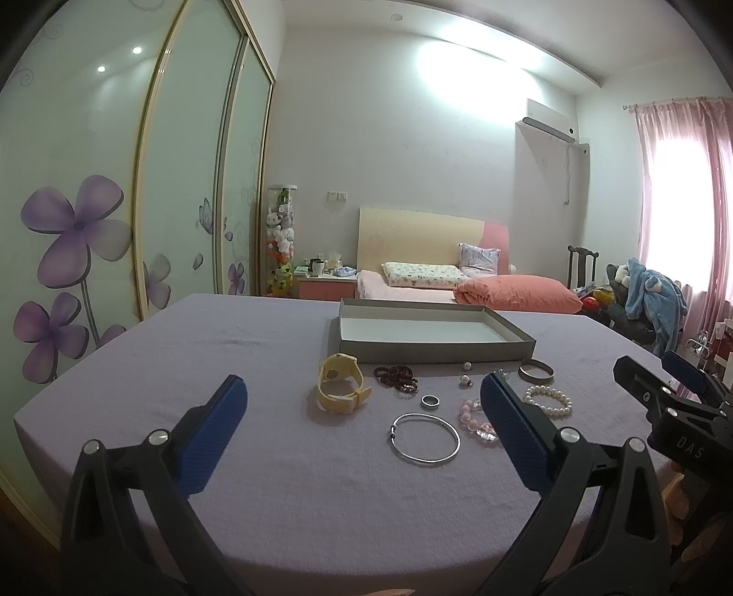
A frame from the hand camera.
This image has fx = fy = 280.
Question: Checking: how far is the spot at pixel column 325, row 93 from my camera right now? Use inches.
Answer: 80.9

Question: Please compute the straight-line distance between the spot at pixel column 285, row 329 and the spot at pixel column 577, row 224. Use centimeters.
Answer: 350.7

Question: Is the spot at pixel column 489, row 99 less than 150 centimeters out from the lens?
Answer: no

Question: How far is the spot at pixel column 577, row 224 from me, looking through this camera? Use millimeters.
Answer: 2560

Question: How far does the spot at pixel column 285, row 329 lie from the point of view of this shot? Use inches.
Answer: 19.1

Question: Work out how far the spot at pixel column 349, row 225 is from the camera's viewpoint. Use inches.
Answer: 94.8

